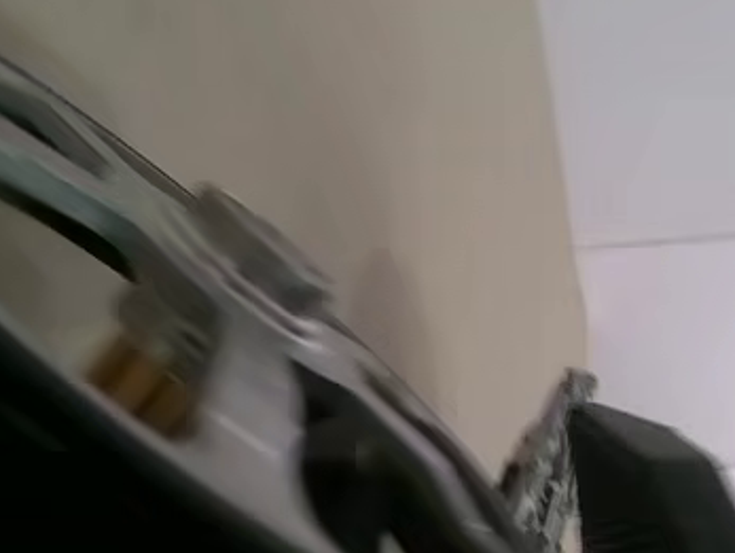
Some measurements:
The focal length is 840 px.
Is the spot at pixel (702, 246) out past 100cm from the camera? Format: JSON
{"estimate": false}

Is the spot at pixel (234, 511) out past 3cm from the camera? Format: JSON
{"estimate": true}

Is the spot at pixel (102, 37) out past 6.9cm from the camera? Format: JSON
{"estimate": true}

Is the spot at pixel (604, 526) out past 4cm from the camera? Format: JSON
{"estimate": true}

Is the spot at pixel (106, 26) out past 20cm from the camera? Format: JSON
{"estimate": false}

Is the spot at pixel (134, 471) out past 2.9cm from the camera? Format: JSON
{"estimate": true}

